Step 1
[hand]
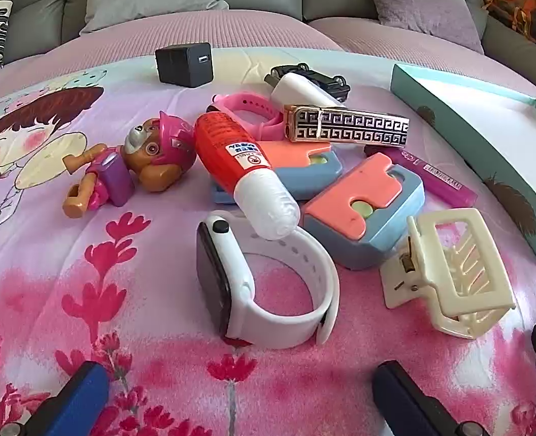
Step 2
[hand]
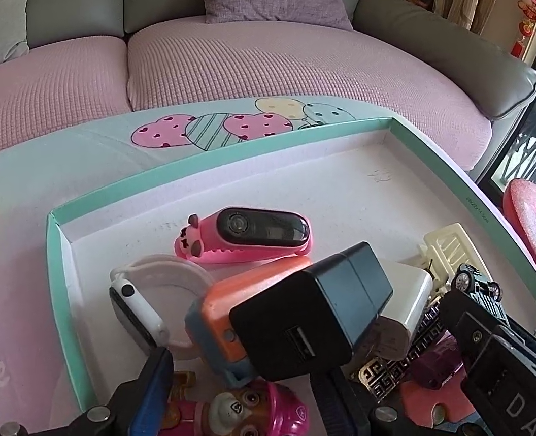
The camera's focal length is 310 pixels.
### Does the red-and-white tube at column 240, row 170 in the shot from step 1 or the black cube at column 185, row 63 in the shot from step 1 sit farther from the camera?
the black cube

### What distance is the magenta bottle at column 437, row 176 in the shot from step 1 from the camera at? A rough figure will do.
The magenta bottle at column 437, row 176 in the shot from step 1 sits about 7 in away.

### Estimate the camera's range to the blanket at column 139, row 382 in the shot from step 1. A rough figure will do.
Close to 4 in.

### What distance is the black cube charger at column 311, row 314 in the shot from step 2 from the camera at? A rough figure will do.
Estimated at 3 in.

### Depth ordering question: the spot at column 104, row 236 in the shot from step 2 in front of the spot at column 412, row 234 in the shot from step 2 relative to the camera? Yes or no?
Yes.

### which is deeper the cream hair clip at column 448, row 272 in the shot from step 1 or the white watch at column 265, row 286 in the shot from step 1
That would be the white watch.

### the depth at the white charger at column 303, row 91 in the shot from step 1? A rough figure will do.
Maybe 7 in.

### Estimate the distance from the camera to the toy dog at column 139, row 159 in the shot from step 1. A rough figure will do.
Maybe 6 in.

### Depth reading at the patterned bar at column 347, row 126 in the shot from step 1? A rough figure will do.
Its depth is about 7 in.

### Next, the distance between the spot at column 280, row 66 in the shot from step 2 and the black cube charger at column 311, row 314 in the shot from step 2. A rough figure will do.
Estimated: 17 in.

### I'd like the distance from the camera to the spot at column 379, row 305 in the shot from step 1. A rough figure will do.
5 in, roughly.

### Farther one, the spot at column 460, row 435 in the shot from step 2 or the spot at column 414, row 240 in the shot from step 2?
The farther one is the spot at column 414, row 240 in the shot from step 2.

